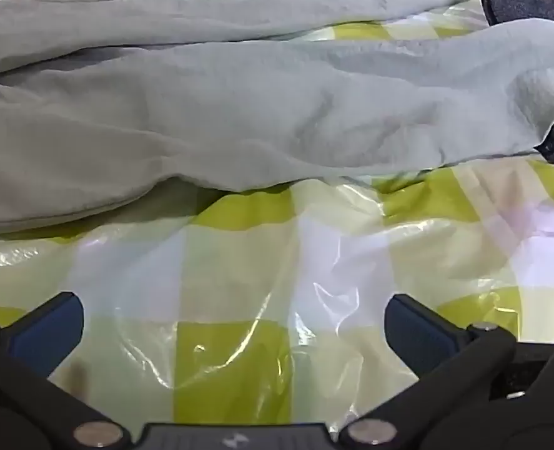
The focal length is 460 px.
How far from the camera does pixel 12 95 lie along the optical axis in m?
0.29

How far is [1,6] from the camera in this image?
1.209ft

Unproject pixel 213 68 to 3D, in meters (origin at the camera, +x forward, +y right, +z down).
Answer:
(0.335, -0.047, -0.117)

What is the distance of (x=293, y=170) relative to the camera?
25.6 centimetres

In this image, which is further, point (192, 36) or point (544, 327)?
point (192, 36)

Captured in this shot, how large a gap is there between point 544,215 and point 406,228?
0.08 metres

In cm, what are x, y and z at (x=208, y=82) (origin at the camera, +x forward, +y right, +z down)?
(32.4, -4.9, -10.3)

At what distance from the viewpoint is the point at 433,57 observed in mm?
337

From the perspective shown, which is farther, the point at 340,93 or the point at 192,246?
the point at 340,93

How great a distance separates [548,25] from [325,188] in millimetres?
243

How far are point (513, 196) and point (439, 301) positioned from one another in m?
0.09

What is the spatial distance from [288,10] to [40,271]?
34.1 centimetres

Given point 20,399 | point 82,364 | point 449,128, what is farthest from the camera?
point 449,128

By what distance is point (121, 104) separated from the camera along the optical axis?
0.30m

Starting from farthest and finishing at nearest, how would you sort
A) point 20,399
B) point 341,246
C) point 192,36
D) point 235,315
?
1. point 192,36
2. point 341,246
3. point 235,315
4. point 20,399

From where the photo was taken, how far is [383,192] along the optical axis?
0.27m

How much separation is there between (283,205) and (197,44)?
203mm

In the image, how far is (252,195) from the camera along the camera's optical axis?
0.804 feet

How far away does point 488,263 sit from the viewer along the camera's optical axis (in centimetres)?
20.3

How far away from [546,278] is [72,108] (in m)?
0.31

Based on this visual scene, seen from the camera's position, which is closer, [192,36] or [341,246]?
[341,246]

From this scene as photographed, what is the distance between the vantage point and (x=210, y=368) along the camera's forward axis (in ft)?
0.56

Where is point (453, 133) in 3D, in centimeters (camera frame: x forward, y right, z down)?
(29.5, 12.0, -6.0)
